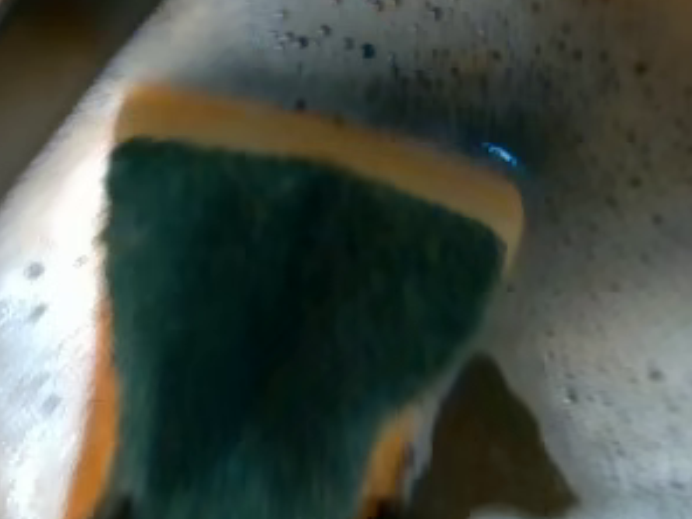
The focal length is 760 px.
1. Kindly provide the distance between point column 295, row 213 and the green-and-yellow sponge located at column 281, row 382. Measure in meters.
0.021 m.
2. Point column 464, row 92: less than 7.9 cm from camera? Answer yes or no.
No.
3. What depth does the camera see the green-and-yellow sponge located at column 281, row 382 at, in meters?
0.095 m.
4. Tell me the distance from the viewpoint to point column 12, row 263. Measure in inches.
4.7 in.
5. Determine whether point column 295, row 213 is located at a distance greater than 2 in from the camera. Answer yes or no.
Yes.
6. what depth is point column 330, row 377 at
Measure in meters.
0.096 m.
